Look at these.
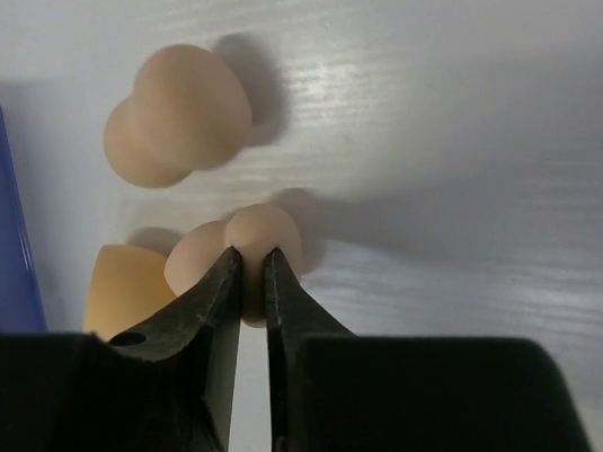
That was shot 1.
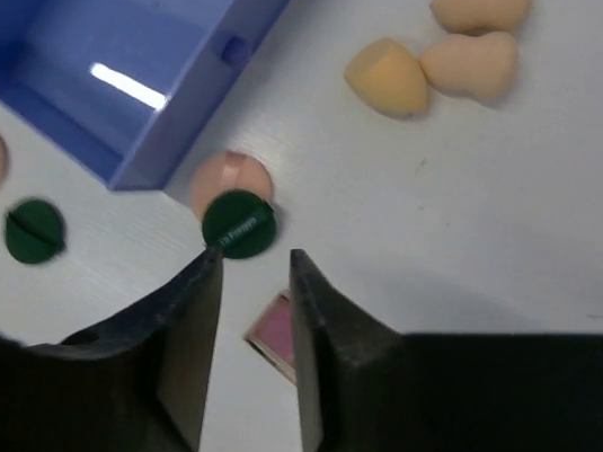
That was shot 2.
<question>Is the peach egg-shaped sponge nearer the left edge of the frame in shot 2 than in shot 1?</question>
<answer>no</answer>
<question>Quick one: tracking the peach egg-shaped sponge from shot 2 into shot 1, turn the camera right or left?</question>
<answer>left</answer>
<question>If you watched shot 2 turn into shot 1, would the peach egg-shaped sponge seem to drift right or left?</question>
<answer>left</answer>
